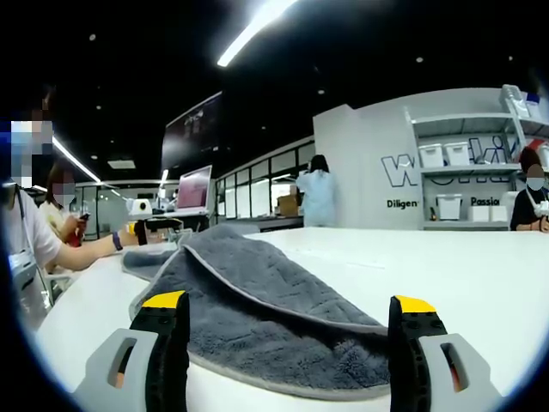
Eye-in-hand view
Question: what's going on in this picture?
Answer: a gripper is held over a white table with a grey cloth on it, in an office-like room with a few people, a laptop and shelves of white bins around.

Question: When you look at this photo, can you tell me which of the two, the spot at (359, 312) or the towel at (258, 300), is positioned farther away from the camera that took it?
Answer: the towel at (258, 300)

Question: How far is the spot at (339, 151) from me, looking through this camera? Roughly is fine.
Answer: 2737 mm

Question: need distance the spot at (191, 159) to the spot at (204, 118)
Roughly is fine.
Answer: 232 mm

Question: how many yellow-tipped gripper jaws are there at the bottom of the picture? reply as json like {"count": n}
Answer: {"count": 2}

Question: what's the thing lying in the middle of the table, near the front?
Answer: it's a grey fuzzy cloth with a lighter trim, kind of like a towel.

